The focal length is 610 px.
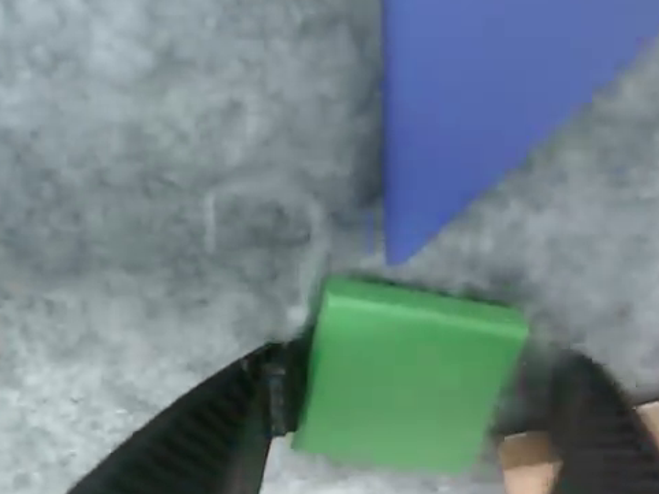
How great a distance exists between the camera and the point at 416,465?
0.116 metres

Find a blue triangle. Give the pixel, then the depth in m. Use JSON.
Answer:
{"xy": [507, 63], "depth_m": 0.081}

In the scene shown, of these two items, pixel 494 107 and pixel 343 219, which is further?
pixel 343 219

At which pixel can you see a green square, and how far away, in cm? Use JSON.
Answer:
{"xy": [409, 371], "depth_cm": 10.6}

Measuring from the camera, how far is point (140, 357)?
11.7cm

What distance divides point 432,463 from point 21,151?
0.090 metres

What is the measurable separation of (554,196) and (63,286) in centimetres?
8.6

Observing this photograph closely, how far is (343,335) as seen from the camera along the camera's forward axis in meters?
0.104

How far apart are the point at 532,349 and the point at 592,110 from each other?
0.045 metres

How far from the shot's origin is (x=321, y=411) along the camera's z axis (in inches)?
4.37

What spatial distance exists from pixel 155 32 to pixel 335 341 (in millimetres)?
56

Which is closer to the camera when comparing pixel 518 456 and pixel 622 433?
pixel 622 433

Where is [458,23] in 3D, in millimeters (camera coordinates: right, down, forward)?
(16, -28, 79)

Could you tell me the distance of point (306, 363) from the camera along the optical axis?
0.114m

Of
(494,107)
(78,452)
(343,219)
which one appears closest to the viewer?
(494,107)

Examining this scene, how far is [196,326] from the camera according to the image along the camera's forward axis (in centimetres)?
11.4

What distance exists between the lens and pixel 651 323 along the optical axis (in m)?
0.112

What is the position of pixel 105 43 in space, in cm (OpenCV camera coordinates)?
(-3.2, -3.0, 9.1)

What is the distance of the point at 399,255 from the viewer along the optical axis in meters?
0.096
